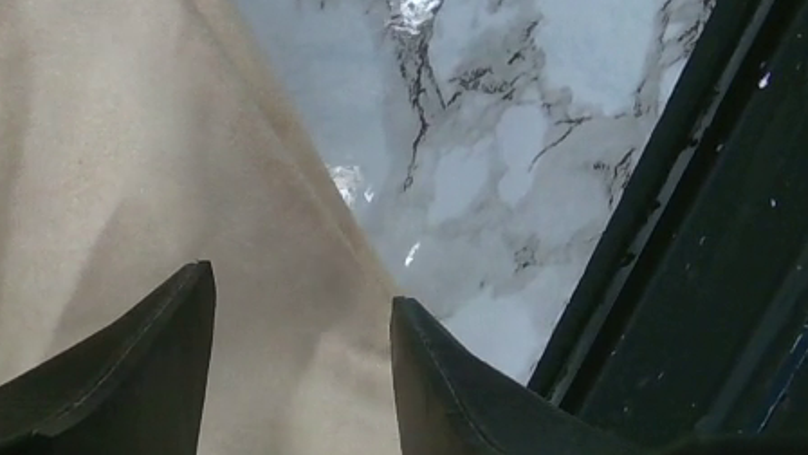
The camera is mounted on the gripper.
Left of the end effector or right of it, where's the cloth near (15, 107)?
Left
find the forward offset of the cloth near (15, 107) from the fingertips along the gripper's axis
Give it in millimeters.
48 millimeters
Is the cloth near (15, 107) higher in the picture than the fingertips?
Yes
